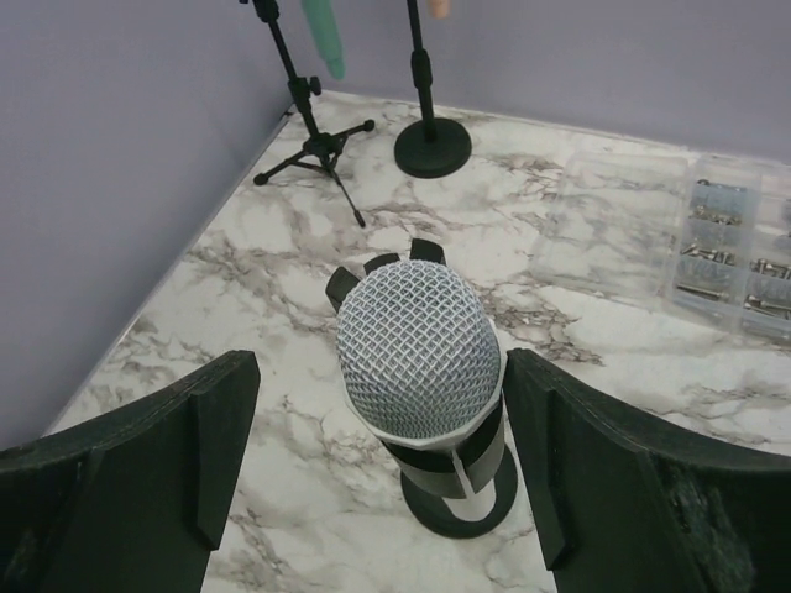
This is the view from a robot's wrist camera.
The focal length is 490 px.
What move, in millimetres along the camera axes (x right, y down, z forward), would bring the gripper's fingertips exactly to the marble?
(-70, 194, 314)
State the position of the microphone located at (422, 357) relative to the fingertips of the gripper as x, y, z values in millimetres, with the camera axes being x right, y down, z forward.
(12, -5, -26)
